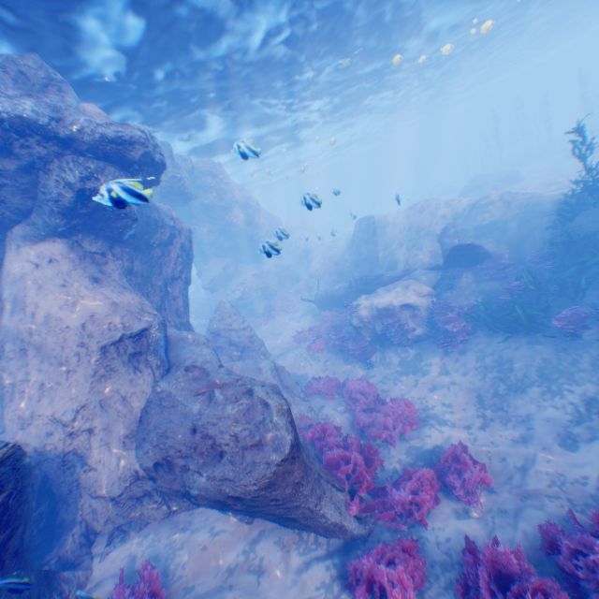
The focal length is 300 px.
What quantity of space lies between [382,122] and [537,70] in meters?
53.2

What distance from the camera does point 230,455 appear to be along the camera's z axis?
20.2 feet

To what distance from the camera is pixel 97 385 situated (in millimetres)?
7516

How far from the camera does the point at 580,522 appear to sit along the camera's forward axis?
5.18 metres

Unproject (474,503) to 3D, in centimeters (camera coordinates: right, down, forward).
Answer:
(364, 422, 621)

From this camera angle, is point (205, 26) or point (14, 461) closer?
point (14, 461)

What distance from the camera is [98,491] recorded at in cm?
692

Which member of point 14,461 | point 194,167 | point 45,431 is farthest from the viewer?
point 194,167

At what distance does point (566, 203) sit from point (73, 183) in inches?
665

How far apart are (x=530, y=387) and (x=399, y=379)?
14.8 ft

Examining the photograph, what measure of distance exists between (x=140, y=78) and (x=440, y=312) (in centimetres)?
1498

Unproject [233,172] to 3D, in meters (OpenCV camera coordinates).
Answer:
(-7.00, -13.46, 31.78)

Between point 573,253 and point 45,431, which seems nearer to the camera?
point 45,431

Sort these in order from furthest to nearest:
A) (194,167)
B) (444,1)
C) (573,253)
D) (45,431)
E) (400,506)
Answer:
(194,167)
(444,1)
(573,253)
(45,431)
(400,506)

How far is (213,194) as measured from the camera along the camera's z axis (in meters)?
22.9

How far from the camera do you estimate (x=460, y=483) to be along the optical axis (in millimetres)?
6516

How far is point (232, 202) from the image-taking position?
2411 cm

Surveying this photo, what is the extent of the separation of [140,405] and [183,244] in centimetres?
742

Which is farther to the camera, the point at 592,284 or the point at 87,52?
the point at 592,284

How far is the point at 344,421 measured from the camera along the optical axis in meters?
10.3

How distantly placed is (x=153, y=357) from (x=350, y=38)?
1761cm

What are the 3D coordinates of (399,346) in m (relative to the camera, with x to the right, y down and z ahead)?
(4.67, 2.22, 14.04)

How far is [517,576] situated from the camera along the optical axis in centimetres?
432
